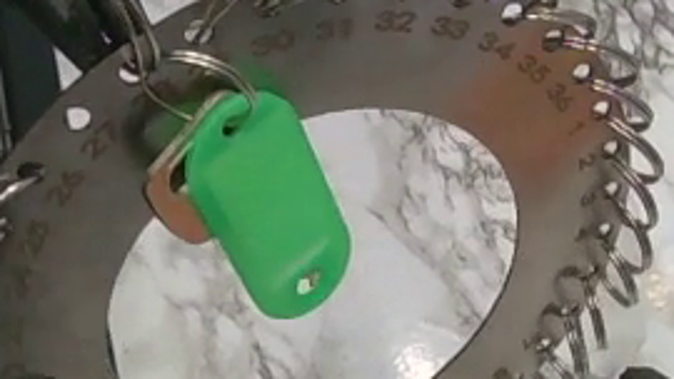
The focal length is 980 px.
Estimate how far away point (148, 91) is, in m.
0.151
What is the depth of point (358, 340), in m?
0.463
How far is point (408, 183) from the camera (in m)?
0.512
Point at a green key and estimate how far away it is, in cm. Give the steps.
Location: (260, 195)
Opposite edges: (219, 103), (312, 308)
Apparent size = √((312 - 219)² + (308 - 103)²) = 225 px
Physical size ≈ 3.7 cm
Depth = focal length · physical size / apparent size = 980 · 3.7 / 225 = 16.1 cm
